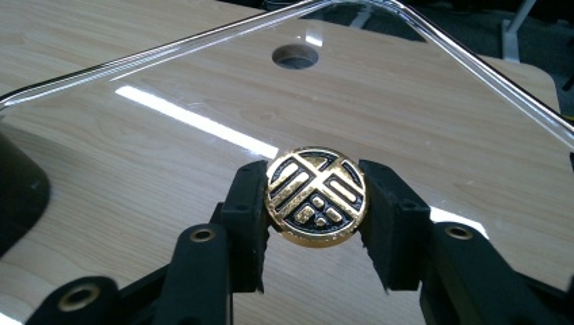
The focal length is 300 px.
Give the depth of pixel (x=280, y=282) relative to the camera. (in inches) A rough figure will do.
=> 7
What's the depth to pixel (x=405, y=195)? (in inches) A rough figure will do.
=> 3
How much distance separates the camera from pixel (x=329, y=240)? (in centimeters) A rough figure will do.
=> 8
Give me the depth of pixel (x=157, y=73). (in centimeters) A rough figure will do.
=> 30
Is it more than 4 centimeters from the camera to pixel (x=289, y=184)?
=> yes
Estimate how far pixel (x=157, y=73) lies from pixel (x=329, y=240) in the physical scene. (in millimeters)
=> 281
